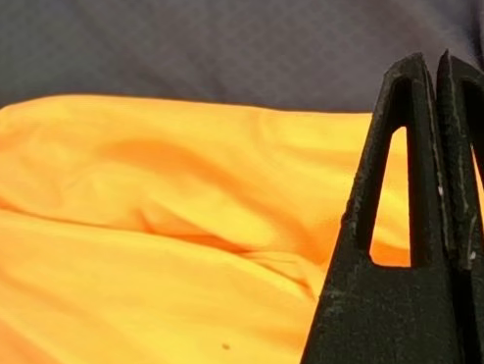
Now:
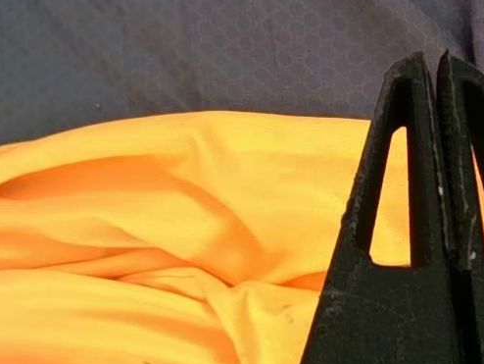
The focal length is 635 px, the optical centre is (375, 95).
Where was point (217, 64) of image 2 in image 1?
[240, 58]
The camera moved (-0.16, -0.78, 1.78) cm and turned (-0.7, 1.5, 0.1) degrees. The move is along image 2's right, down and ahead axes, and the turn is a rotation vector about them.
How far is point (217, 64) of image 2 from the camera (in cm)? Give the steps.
Same point in image 1: (240, 58)
Lens distortion: small
Corrected for the turn = (240, 58) rotated by (0.7, -1.5, -0.1) degrees = (222, 50)
Parallax in y = 50 − 64 = -14 px
Pixels from centre = 50 − 95 = -45 px
Depth = (focal length × move down − pixels from centre × move ahead) / parallax = (635 × (-0.78) − (-45) × 1.78) / (-14) = (-495.3 − (-80.1)) / (-14) = -415.2 / (-14) = 29.7 cm
